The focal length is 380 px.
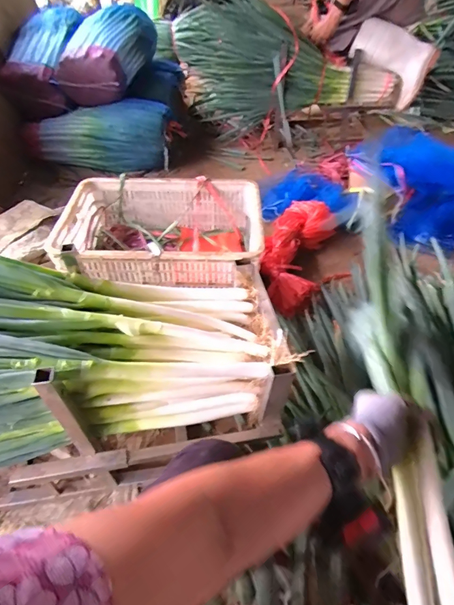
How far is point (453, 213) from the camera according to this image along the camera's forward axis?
1.277m

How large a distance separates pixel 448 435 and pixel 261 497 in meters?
0.611

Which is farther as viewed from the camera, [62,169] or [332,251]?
[62,169]

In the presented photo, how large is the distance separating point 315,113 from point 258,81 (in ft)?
1.567

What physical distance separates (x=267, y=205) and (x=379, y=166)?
1.430 feet

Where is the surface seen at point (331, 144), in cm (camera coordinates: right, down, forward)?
(50.8, -77.0, 182.7)

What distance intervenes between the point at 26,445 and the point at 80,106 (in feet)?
4.861

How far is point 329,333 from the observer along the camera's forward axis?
1033 millimetres

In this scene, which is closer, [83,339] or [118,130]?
[83,339]

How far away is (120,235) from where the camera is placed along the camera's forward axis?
46.13 inches

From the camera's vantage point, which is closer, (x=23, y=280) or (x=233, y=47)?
(x=23, y=280)

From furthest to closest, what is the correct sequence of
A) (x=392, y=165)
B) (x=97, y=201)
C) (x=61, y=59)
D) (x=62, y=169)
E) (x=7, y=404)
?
1. (x=62, y=169)
2. (x=61, y=59)
3. (x=392, y=165)
4. (x=97, y=201)
5. (x=7, y=404)

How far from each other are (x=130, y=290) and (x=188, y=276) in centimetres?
20.2

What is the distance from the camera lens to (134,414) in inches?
26.60

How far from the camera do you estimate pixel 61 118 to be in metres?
1.577

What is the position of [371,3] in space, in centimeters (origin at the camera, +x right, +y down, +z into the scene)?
(57.5, -119.3, 148.4)

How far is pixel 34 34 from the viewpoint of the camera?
145.2cm

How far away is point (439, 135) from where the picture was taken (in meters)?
1.975

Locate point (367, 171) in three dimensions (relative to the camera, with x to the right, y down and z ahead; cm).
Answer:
(50.7, -47.6, 136.1)

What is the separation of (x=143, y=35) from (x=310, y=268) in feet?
4.100

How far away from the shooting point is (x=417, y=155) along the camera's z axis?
128.8 centimetres

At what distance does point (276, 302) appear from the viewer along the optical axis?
1110 mm

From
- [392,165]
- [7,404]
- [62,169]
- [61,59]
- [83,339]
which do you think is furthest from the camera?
[62,169]
